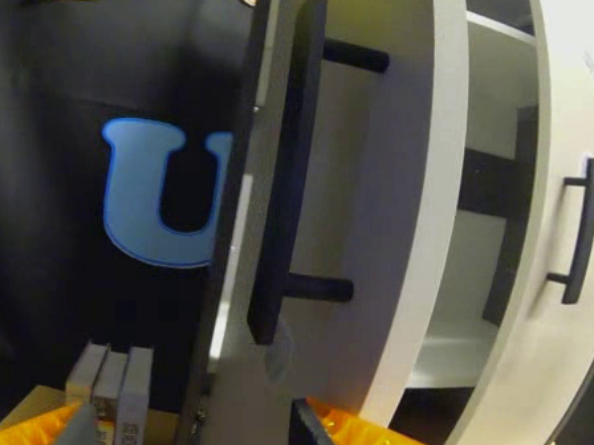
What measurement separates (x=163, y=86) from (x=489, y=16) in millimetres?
674

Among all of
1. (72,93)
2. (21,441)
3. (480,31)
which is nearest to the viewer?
(21,441)

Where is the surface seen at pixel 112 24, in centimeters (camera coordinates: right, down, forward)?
(-36.7, -48.0, 73.9)

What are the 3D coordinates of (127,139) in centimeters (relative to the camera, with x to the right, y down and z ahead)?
(-33.2, -18.9, 77.9)

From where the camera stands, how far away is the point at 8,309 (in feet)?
2.411

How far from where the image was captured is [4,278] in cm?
72.4

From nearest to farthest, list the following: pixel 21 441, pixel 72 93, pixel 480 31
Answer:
pixel 21 441
pixel 480 31
pixel 72 93

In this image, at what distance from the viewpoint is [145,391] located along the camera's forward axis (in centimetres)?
45.0

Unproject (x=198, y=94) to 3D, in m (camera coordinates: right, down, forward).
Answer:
(-0.193, -0.297, 0.810)

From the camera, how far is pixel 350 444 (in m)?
0.116

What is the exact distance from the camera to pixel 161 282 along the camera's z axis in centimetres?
82.8

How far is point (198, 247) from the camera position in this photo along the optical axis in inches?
33.06

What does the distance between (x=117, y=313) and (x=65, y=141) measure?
0.424 m

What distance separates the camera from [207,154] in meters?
0.826

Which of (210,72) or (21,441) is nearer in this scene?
(21,441)

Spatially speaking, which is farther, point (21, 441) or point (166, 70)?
point (166, 70)

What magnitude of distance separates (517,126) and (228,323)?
68.5 centimetres

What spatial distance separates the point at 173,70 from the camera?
0.790 m

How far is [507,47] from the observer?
487 millimetres

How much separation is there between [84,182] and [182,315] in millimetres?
377

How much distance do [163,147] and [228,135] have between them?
135 millimetres

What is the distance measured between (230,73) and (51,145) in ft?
1.339

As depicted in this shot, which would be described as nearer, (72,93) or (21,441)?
(21,441)
